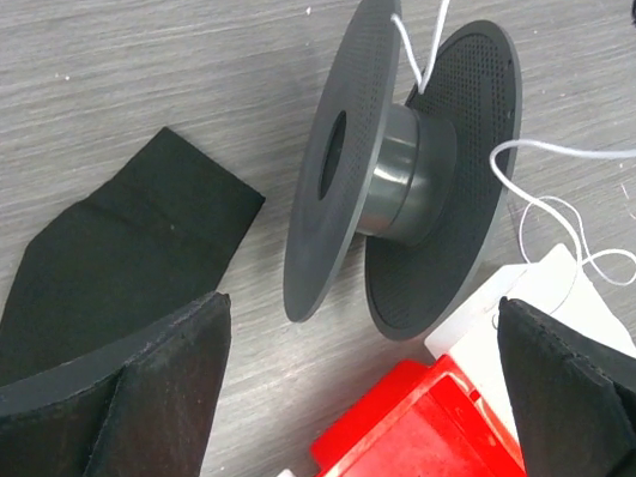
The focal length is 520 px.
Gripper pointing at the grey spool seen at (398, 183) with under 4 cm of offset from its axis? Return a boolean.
false
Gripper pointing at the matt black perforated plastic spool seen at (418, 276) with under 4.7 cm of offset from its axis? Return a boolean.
false
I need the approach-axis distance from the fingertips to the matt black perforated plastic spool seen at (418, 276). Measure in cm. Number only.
9.4
